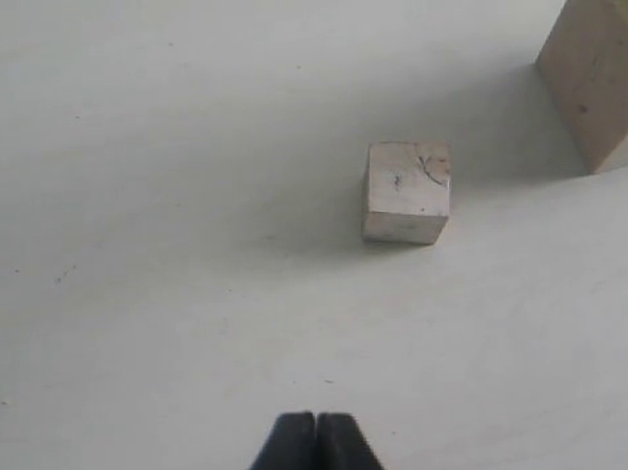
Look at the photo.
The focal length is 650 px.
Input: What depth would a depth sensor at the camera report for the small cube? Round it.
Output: about 0.32 meters
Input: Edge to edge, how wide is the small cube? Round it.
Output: about 0.04 meters
